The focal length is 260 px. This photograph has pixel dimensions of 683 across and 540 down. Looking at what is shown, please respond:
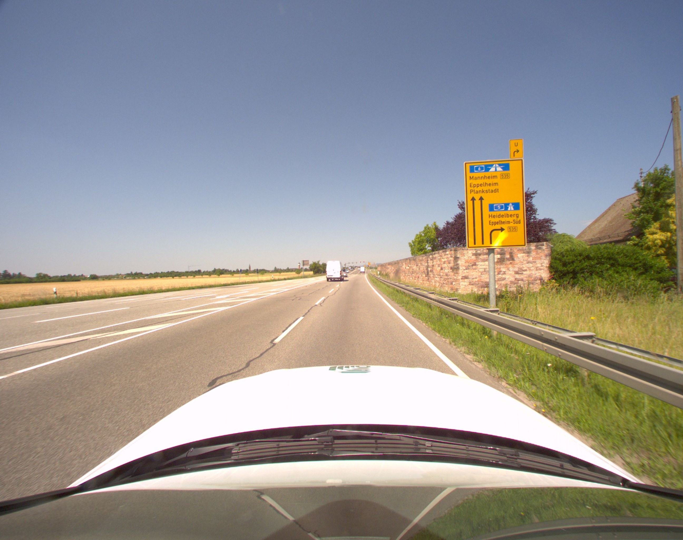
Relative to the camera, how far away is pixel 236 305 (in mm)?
11152

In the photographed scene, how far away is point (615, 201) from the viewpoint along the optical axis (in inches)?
953

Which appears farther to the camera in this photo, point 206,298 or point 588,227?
point 588,227

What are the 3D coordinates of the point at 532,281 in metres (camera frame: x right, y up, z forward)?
(8.46, -0.59, 11.61)

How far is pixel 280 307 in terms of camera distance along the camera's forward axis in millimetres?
10480

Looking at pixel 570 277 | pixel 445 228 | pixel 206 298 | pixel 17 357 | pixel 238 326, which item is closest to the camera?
pixel 17 357

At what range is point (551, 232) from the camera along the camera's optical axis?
51.5 feet

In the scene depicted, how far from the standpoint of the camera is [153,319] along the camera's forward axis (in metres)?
8.14

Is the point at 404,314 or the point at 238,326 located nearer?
the point at 238,326

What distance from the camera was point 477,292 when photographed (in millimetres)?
11439

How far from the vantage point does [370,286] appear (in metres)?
22.9

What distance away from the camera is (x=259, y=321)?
7.73 m

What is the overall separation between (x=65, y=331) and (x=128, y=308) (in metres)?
4.61

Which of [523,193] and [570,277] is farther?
[570,277]

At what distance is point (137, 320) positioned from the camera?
7994mm

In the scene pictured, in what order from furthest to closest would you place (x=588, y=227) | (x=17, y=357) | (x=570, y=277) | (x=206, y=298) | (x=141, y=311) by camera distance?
(x=588, y=227)
(x=206, y=298)
(x=570, y=277)
(x=141, y=311)
(x=17, y=357)

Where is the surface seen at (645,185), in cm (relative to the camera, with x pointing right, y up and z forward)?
(1728, 474, 1476)

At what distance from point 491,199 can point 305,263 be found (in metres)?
72.1

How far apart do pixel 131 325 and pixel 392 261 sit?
25931mm

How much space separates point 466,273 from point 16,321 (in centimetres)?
1714

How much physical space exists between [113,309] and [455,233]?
62.7 feet

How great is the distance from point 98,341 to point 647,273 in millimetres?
18159

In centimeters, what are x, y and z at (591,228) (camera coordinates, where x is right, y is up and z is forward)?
(2315, 375, 2414)
